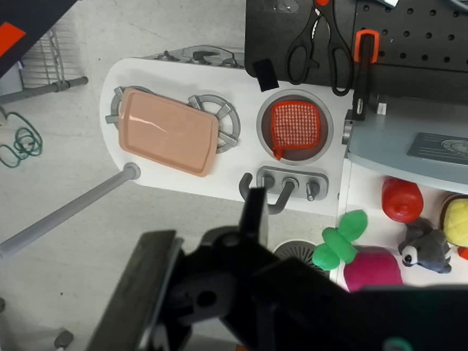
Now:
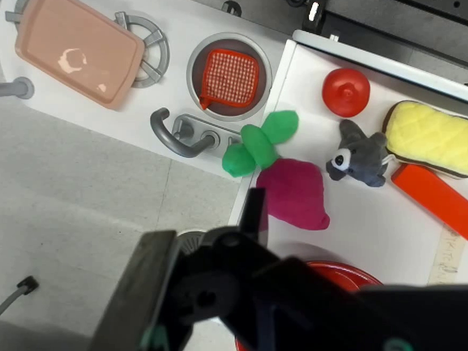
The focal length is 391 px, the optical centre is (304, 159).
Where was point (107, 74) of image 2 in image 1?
[194, 149]
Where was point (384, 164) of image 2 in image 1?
[447, 257]
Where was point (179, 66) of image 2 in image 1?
[250, 127]
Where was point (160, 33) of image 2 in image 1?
[228, 106]
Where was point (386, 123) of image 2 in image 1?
[442, 219]
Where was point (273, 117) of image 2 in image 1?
[345, 219]
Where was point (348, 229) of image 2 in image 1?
hidden
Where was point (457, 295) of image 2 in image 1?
on the gripper
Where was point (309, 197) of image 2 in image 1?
[389, 284]
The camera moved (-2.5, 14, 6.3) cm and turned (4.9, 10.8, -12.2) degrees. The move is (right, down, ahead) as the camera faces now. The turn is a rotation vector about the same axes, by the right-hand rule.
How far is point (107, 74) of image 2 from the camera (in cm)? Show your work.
Match in image 1: (194, 149)
Lens distortion: small
Without the rotation = (194, 149) rotated by (-4.9, -10.8, 12.2) degrees = (111, 150)
Shift in y = 150 - 74 = 76 px
Pixels from centre = 150 - 159 = -9 px
Depth = (focal length · move down - pixels from centre · move ahead) / shift = (391 · 14 - (-9) · 6.3) / 76 = (5474 - (-56.7)) / 76 = 5530.7 / 76 = 72.8 cm
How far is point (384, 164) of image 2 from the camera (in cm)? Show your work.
Match in image 1: (447, 257)
Lens distortion: small
Without the rotation = (447, 257) rotated by (-4.9, -10.8, 12.2) degrees = (345, 308)
Shift in y = 308 - 164 = 144 px
Pixels from centre = 308 - 159 = 149 px
Depth = (focal length · move down - pixels from centre · move ahead) / shift = (391 · 14 - 149 · 6.3) / 144 = (5474 - 938.7) / 144 = 4535.3 / 144 = 31.5 cm
